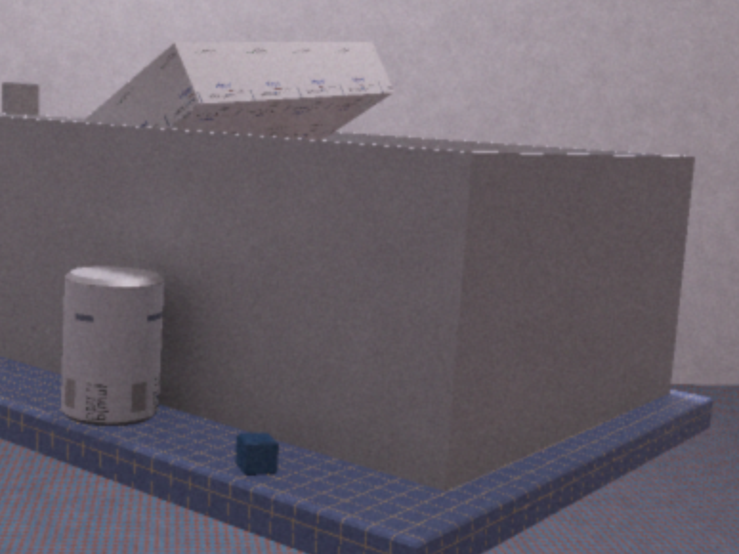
Is the block at x=256, y=453 further away from the camera than the point at x=587, y=520?
Answer:
no
Which object, the point at x=654, y=333 or the can at x=111, y=346, has more distance to the camera?
Answer:
the point at x=654, y=333
need distance the block at x=256, y=453 to the can at x=111, y=346
Roughly is fine.
Answer:
approximately 6 inches
I need to know: is the point at x=669, y=249 nearer the camera than the point at x=190, y=398 is?
Answer:
no
How far off is the point at x=587, y=520 from the point at x=190, y=398? Roughly is fine.
Answer:
approximately 75 inches
